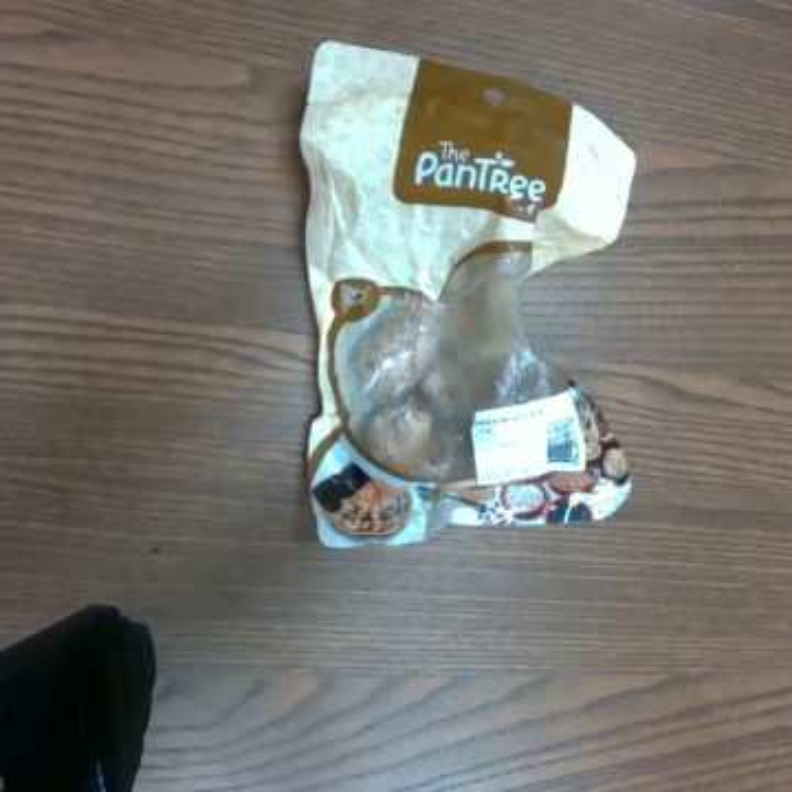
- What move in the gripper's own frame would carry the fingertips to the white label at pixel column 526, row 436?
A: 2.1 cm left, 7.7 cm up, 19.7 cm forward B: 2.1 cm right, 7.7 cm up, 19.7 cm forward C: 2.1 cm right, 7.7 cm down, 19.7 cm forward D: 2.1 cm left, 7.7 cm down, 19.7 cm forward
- C
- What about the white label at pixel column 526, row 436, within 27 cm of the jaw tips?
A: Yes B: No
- A
